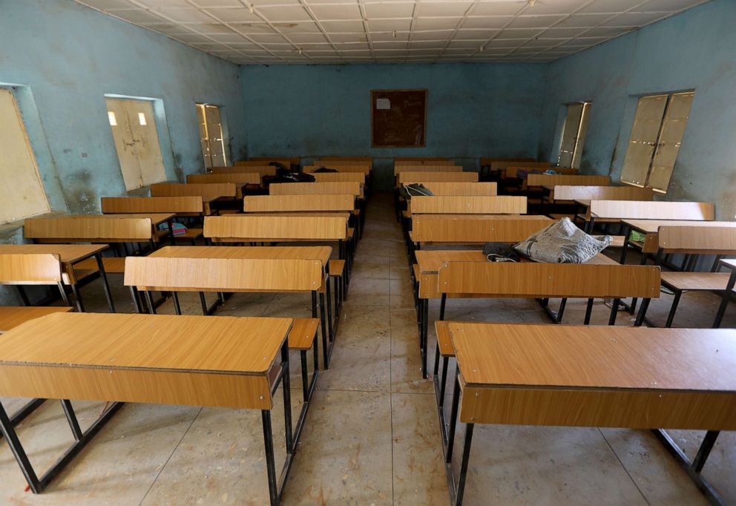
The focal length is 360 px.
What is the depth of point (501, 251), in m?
2.385
